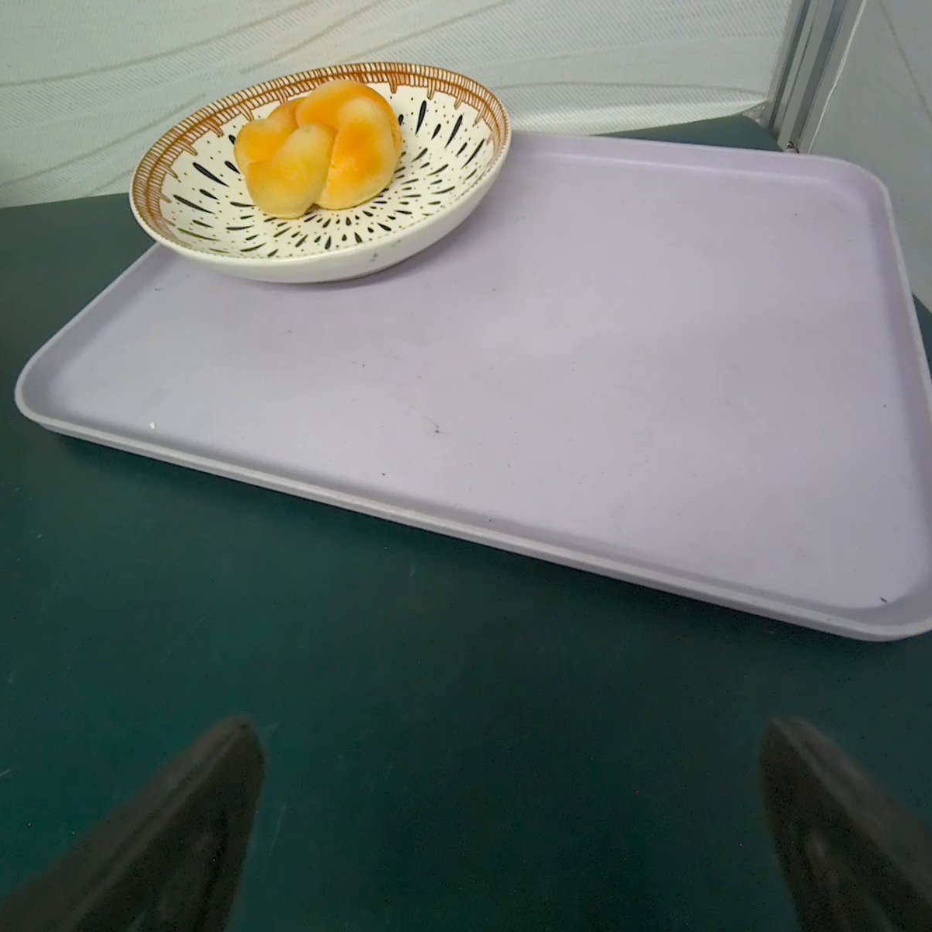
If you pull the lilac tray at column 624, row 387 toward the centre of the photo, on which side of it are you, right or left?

Left

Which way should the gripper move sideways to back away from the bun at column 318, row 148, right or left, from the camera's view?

Right

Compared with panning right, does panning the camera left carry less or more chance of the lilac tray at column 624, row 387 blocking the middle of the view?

Less

